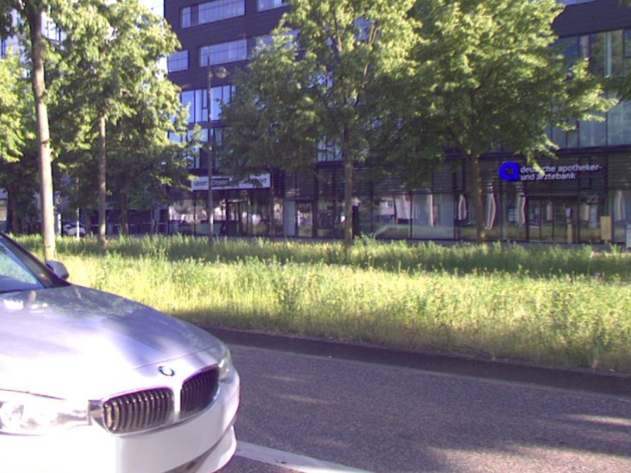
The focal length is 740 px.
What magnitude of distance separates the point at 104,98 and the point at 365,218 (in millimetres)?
29205

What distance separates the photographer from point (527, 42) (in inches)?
1226

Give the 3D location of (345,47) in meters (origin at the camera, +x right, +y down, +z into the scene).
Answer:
(0.85, -5.63, 23.23)

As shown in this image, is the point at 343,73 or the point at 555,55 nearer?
the point at 343,73

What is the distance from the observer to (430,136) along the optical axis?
31839 mm

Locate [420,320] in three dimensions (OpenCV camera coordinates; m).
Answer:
(1.05, 0.85, 8.20)

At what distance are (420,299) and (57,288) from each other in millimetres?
4845

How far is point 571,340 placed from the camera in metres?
7.24

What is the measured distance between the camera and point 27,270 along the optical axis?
177 inches

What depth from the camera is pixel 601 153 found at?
42328 mm

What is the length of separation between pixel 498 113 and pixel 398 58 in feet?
29.3

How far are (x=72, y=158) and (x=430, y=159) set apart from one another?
19255 mm

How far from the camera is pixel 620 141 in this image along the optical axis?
4232 cm

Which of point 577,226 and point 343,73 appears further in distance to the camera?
point 577,226

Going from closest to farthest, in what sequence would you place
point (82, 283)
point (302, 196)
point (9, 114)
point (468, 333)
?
point (82, 283) → point (468, 333) → point (9, 114) → point (302, 196)

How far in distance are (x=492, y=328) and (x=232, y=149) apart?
2973cm

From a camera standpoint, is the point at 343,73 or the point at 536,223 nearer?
the point at 343,73

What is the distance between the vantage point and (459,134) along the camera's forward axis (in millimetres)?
35730

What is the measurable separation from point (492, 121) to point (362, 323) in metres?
23.1

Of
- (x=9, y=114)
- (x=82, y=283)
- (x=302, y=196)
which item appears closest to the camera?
(x=82, y=283)

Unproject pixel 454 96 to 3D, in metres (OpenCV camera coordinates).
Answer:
(4.99, -5.12, 29.14)

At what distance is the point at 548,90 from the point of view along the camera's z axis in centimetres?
2882

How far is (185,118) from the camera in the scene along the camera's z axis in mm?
41317
